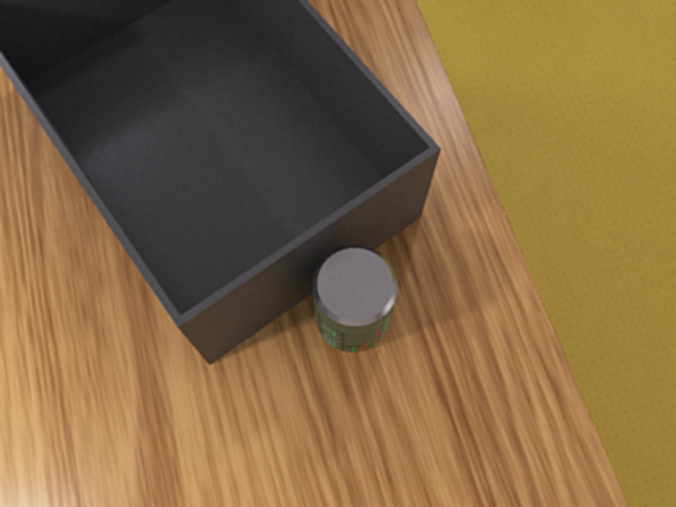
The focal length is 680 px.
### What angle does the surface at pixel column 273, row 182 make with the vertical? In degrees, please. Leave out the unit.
90

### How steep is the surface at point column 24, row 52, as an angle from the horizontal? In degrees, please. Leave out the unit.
90

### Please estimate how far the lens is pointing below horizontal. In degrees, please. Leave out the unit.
69

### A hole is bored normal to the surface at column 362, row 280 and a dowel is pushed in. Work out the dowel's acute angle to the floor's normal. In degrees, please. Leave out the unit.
0

